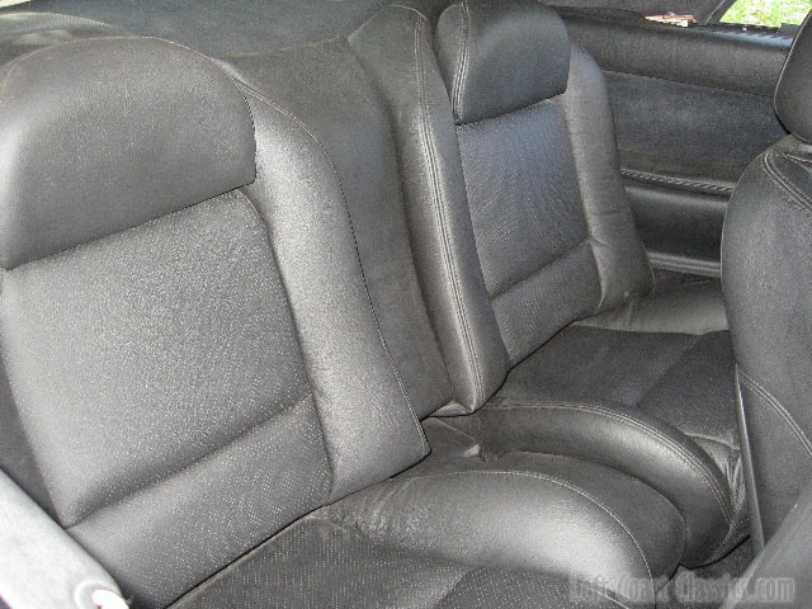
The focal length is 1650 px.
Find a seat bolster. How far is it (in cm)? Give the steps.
Location: (333, 302)
Edge pixels: (260, 93), (382, 477)
Apparent size = sqrt((382 - 260)**2 + (477 - 93)**2) = 403 px
True size ~ 52.0 cm
Distance from the camera = focal length * true size / apparent size = 1650 * 52.0 / 403 = 212.9 cm
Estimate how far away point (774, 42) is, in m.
2.844
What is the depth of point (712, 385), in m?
2.460
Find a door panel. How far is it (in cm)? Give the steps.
Location: (684, 123)
Edge pixels: (666, 24), (704, 273)
Apparent size = sqrt((704 - 666)**2 + (273 - 24)**2) = 252 px
True size ~ 44.2 cm
Distance from the camera = focal length * true size / apparent size = 1650 * 44.2 / 252 = 289.4 cm
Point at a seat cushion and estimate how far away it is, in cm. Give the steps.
Location: (633, 418)
Edge pixels: (517, 367), (740, 466)
Apparent size = sqrt((740 - 517)**2 + (466 - 367)**2) = 244 px
True size ~ 35.6 cm
Distance from the camera = focal length * true size / apparent size = 1650 * 35.6 / 244 = 240.7 cm
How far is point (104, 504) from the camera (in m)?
1.915
